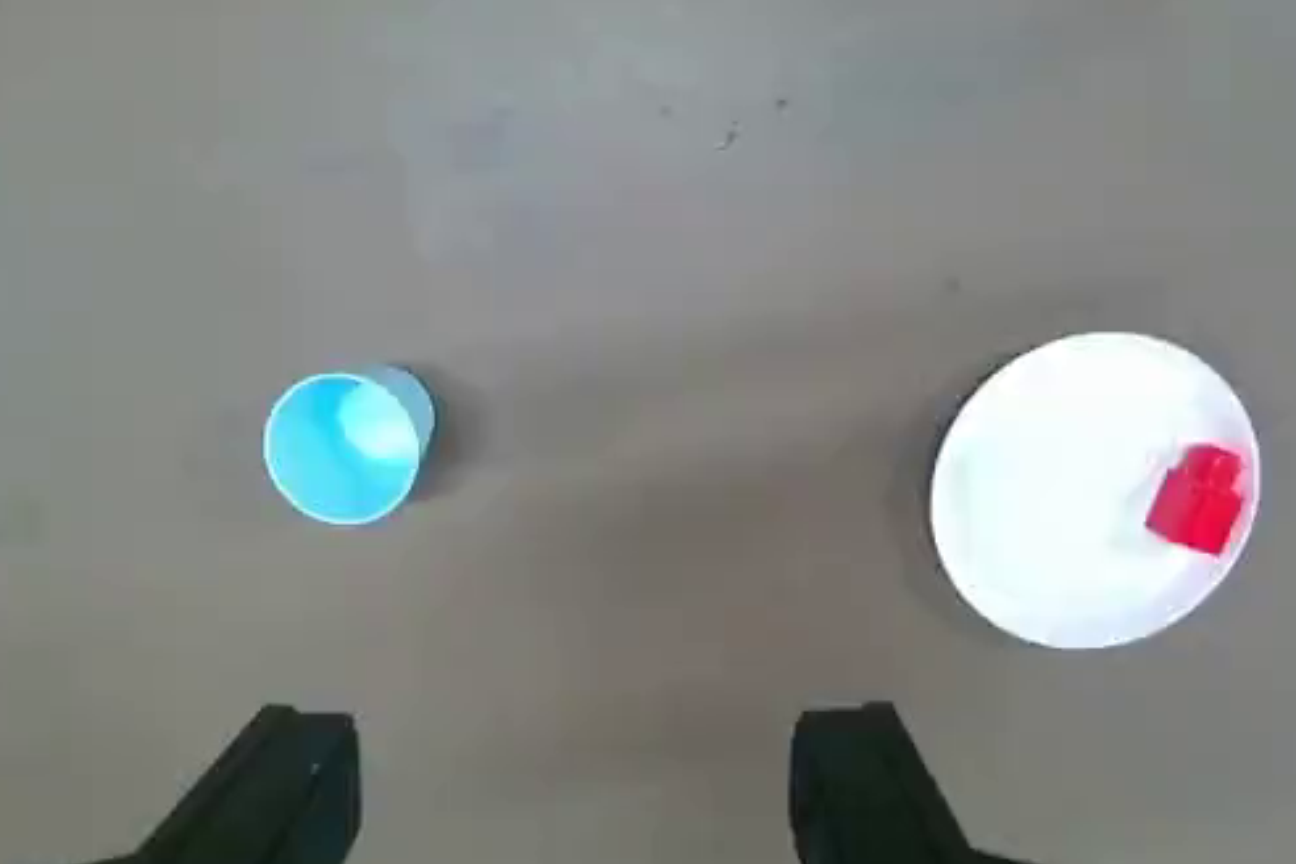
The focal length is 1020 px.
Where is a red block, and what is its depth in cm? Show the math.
Location: (1197, 499)
Opposite edges: (1180, 547), (1224, 446)
Size in the image = sqrt((1224 - 1180)**2 + (547 - 446)**2) = 110 px
Actual size ~ 6.1 cm
Depth = focal length * actual size / size in the image = 1020 * 6.1 / 110 = 56.6 cm
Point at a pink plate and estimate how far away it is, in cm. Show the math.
Location: (1062, 525)
Opposite edges: (931, 491), (1260, 491)
Size in the image = 1260 - 931 = 329 px
Actual size ~ 18.8 cm
Depth = focal length * actual size / size in the image = 1020 * 18.8 / 329 = 58.3 cm
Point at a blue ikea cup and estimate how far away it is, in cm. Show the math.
Location: (343, 443)
Opposite edges: (349, 372), (349, 525)
Size in the image = 525 - 372 = 153 px
Actual size ~ 8.2 cm
Depth = focal length * actual size / size in the image = 1020 * 8.2 / 153 = 54.7 cm
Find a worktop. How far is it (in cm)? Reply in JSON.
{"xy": [667, 80], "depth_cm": 54.0}
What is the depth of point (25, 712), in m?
0.620
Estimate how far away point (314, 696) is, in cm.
61.5
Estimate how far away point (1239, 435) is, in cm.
56.6
